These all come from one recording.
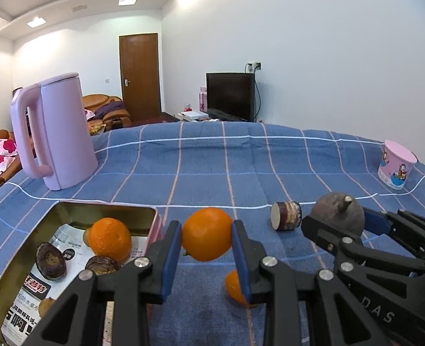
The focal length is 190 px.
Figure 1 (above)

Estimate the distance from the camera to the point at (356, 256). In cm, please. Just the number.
7.3
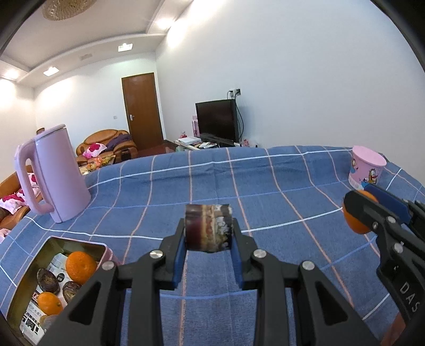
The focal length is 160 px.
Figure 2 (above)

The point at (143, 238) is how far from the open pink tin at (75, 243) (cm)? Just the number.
10.8
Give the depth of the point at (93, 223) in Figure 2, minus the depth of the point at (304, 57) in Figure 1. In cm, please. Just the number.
-80.2
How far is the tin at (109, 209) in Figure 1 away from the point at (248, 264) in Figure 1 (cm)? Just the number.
16.9
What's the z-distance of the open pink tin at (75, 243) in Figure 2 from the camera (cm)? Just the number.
15.9
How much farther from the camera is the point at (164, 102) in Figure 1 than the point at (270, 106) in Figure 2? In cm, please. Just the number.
286.9
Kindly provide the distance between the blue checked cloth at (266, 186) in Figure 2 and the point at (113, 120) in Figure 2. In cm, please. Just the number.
414.5
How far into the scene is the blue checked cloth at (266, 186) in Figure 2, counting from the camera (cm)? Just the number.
31.5
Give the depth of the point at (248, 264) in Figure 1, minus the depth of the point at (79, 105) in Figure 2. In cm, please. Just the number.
-259.7
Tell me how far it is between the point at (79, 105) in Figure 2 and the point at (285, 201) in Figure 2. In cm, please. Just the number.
446.1
